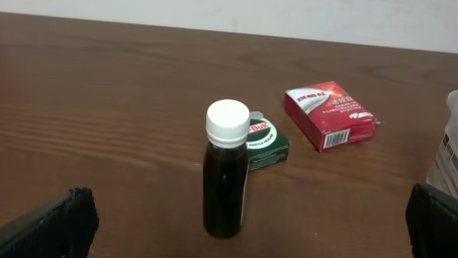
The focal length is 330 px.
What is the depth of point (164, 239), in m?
0.259
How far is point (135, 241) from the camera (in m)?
0.256
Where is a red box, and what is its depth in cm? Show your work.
Position in the image: (335, 120)
Opposite edges: (295, 123), (362, 106)
Size in pixels = √((362 − 295)² + (123 − 106)²) = 69 px
True size ≈ 7.7 cm
Distance = focal length × true size ÷ size in pixels = 330 × 7.7 ÷ 69 = 36.8 cm
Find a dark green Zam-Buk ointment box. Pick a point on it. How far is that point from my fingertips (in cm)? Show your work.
Where the fingertips would meet: at (240, 201), depth ≈ 9.5 cm
Dark green Zam-Buk ointment box: at (267, 144), depth ≈ 32.3 cm
Forward = object depth − fingertip depth = 32.3 − 9.5 = 22.8 cm
Right of the fingertips ≈ 2.4 cm
Down from the fingertips ≈ 2.4 cm
Distance = √(forward² + right² + down²) = √(22.8² + 2.4² + 2.4²) = 23.1 cm
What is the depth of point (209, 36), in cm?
59.7
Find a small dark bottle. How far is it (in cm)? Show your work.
Position in the image: (226, 116)
Opposite edges: (203, 168), (247, 169)
Size in pixels = √((247 − 203)² + (169 − 168)²) = 44 px
True size ≈ 3.0 cm
Distance = focal length × true size ÷ size in pixels = 330 × 3.0 ÷ 44 = 22.5 cm
